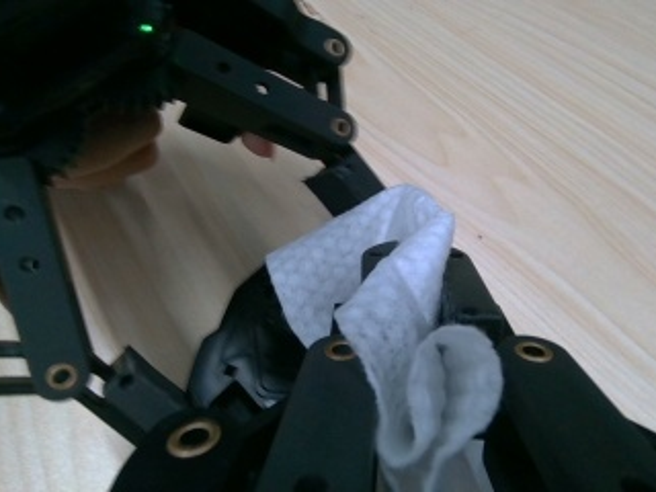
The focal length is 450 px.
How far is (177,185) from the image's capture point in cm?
19.7

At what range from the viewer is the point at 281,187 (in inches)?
7.65

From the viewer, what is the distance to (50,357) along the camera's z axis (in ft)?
0.304

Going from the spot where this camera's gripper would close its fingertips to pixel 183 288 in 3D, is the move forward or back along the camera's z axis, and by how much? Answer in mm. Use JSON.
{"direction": "forward", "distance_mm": 56}

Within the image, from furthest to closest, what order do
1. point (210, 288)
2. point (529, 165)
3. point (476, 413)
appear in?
point (529, 165) > point (210, 288) > point (476, 413)

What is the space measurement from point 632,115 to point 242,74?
206 mm

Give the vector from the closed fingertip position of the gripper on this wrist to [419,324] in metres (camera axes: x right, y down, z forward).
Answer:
(-0.003, 0.007, -0.036)

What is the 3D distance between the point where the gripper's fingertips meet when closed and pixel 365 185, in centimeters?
3.0

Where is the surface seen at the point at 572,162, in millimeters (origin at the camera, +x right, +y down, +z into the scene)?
(114, -39, 197)

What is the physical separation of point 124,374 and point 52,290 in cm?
2.3

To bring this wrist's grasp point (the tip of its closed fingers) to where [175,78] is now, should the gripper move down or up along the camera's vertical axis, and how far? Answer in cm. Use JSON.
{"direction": "up", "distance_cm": 4.7}

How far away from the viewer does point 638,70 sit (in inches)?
9.37

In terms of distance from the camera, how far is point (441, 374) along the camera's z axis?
0.067 metres

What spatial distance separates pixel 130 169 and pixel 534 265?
0.483 feet

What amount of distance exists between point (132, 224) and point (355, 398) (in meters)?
0.152

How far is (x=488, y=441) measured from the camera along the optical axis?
0.201ft

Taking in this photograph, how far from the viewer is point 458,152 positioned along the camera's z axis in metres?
0.203

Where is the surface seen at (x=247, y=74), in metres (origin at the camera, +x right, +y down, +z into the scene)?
(-0.020, -0.042, 0.112)

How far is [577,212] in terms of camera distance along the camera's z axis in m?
0.180

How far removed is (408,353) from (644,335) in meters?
0.124

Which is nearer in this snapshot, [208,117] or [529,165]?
[208,117]

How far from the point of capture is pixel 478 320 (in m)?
0.073

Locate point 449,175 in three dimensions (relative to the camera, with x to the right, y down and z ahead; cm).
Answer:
(5.5, -3.2, 19.5)

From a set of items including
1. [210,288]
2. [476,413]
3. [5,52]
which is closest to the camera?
[476,413]

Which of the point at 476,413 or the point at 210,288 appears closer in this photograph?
the point at 476,413

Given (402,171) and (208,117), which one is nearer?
(208,117)
